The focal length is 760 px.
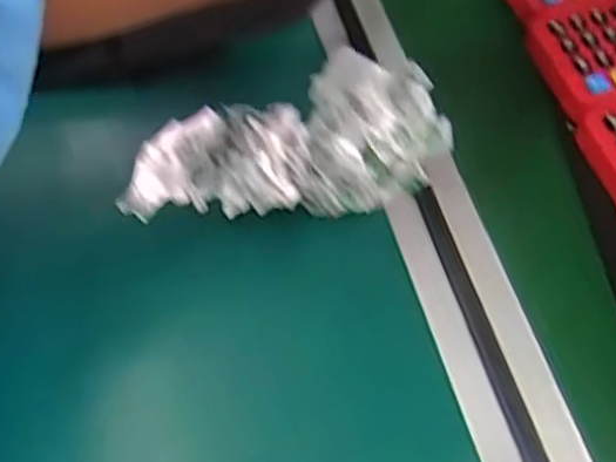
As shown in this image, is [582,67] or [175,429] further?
[175,429]

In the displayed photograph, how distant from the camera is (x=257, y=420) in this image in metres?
0.462

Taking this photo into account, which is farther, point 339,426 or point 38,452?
point 339,426

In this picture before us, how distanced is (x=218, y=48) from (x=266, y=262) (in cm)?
12.1

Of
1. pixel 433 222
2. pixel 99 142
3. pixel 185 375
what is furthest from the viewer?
pixel 185 375

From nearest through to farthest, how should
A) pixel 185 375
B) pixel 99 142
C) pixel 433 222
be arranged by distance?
pixel 433 222 → pixel 99 142 → pixel 185 375

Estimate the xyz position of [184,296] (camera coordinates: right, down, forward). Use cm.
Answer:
(-6.9, 3.7, 42.2)

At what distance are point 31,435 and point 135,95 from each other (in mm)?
199

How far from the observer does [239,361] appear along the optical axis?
0.449 m

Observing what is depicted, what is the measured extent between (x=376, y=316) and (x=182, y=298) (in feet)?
0.388

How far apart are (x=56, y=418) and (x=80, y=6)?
251 mm

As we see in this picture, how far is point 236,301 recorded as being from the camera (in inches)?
17.06

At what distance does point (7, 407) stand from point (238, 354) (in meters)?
0.132

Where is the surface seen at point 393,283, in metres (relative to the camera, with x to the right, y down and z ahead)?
(0.051, 0.031, 0.450)

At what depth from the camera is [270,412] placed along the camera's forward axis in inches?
18.25

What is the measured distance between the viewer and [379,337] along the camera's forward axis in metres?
0.465

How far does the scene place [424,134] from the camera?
339 millimetres

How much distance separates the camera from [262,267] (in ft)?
1.399

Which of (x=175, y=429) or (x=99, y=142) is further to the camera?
(x=175, y=429)

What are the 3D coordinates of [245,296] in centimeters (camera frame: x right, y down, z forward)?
(-3.6, 3.7, 43.3)

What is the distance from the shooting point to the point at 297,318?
447 mm

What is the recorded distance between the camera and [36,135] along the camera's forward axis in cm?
38.5

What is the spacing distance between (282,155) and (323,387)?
202mm
